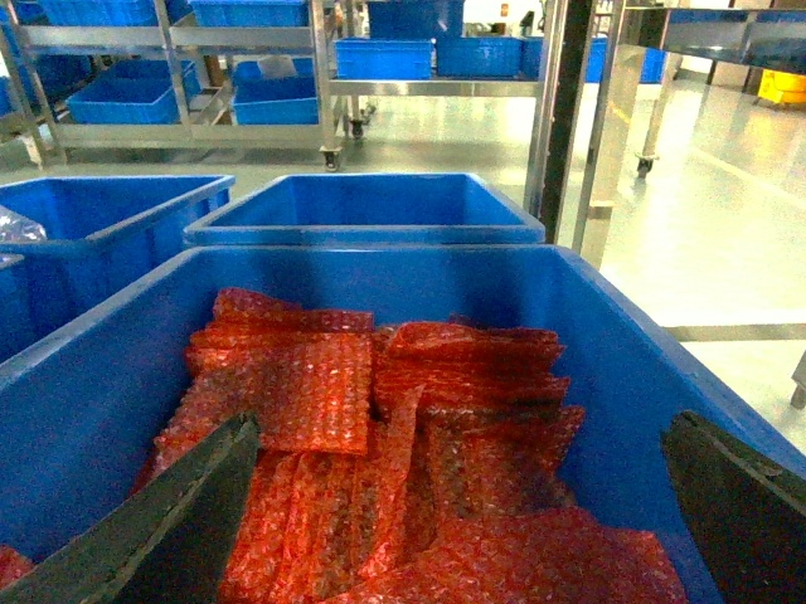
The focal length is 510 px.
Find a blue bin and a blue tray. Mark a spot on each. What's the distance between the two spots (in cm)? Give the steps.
Blue bin: at (323, 208), depth: about 90.0 cm
Blue tray: at (88, 397), depth: about 28.5 cm
Offset across the image: about 23.6 cm
Depth offset = 90.0 - 28.5 = 61.5 cm
Straight-line distance = sqrt(offset across the image^2 + depth offset^2) = sqrt(23.6^2 + 61.5^2) = 65.9 cm
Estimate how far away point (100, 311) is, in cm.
31.1
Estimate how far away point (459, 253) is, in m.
0.457
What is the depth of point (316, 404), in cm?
33.3
